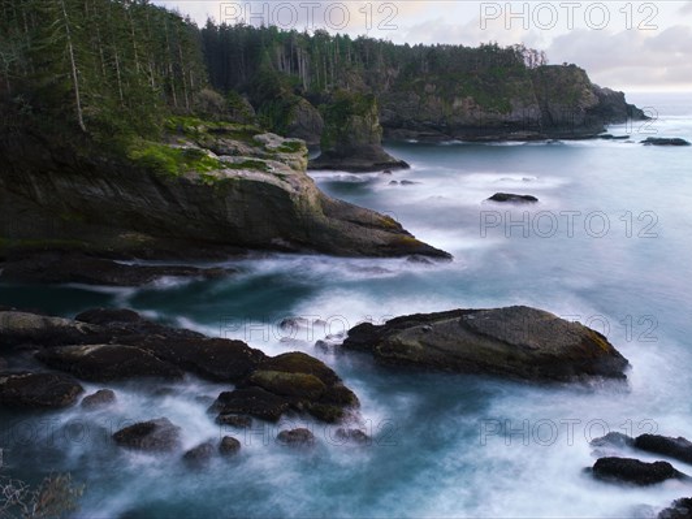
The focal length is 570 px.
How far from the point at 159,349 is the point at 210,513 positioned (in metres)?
8.35

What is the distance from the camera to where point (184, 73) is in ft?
198

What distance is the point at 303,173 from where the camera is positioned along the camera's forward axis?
39.4 metres

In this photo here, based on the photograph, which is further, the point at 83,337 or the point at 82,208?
the point at 82,208

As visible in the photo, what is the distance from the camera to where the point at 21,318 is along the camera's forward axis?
23.8 metres

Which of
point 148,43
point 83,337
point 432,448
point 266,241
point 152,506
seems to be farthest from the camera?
point 148,43

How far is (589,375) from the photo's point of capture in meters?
21.9

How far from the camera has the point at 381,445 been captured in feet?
60.2

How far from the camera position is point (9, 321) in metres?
23.6

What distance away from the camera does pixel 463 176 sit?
241 ft

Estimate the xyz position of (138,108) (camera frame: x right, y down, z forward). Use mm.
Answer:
(-13384, -9737, 37062)

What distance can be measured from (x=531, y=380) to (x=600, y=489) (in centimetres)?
580

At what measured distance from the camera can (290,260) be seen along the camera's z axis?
36727 millimetres

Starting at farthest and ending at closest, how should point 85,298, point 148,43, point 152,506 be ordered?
point 148,43, point 85,298, point 152,506

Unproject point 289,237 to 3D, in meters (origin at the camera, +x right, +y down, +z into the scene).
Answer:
(-3.65, -1.43, 37.04)

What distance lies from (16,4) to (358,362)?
133ft

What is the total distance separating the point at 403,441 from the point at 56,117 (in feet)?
90.3

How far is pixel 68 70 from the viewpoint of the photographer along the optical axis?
3297 centimetres

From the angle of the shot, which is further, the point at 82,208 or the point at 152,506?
the point at 82,208

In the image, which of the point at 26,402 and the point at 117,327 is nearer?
the point at 26,402

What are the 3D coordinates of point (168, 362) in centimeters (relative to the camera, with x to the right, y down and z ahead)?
(-676, 391, 2188)

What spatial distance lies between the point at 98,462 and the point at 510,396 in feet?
46.1

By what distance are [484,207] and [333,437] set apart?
3941 cm
